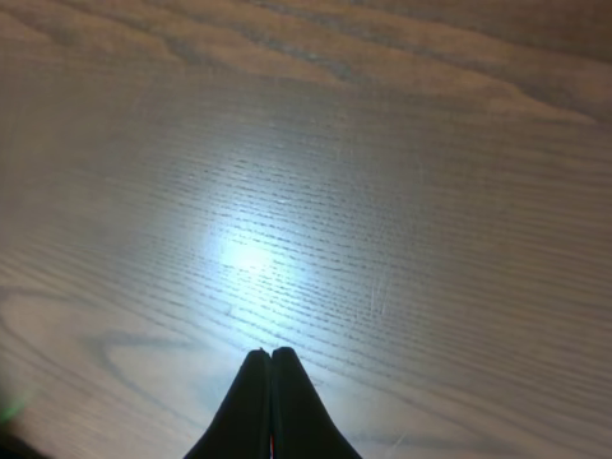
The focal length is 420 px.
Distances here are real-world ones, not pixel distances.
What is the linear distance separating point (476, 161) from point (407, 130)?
3.5cm

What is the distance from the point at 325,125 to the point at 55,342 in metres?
0.280

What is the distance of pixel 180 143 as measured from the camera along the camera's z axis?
0.237m

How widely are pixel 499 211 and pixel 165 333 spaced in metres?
0.223

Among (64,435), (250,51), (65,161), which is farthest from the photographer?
(64,435)

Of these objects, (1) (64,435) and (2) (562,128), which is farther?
(1) (64,435)

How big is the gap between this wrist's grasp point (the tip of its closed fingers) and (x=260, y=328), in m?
0.173

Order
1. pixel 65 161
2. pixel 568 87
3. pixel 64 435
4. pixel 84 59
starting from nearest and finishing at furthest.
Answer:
pixel 568 87
pixel 84 59
pixel 65 161
pixel 64 435

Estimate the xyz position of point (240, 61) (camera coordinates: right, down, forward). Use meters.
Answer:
(-0.035, -0.088, 0.213)

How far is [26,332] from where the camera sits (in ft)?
1.066

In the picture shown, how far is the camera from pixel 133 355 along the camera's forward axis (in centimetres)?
30.1

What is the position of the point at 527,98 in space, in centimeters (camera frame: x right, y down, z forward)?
(9.7, -5.7, 19.1)

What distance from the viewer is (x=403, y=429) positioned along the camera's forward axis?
0.857 ft

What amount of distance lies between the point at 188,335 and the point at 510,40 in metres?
0.249

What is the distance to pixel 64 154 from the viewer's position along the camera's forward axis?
259mm

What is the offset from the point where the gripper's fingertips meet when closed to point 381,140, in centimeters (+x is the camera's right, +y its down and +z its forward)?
(4.7, -7.9, 11.6)

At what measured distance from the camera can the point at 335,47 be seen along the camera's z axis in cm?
20.1

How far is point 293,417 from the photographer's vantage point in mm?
64

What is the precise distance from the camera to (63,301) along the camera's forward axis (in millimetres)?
302

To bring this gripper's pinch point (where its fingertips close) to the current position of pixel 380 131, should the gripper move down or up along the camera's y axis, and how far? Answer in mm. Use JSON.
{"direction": "up", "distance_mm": 83}

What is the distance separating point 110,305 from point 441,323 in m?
0.224

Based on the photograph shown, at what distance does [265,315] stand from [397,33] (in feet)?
0.565

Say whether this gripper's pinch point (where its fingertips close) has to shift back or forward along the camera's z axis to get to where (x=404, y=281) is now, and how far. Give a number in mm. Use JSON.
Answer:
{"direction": "forward", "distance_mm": 136}

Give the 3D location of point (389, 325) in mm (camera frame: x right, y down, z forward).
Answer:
(47, 55, 241)

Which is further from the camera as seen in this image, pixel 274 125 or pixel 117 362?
pixel 117 362

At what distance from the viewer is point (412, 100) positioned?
201 millimetres

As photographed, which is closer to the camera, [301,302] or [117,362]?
[301,302]
